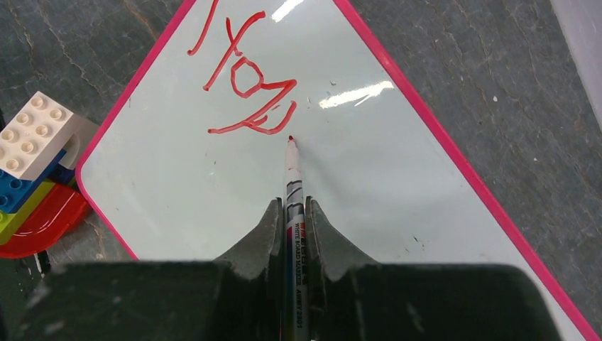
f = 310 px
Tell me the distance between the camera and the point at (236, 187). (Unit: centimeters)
About 22 cm
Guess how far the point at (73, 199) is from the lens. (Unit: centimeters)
About 28 cm
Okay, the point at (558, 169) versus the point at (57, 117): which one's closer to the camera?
The point at (57, 117)
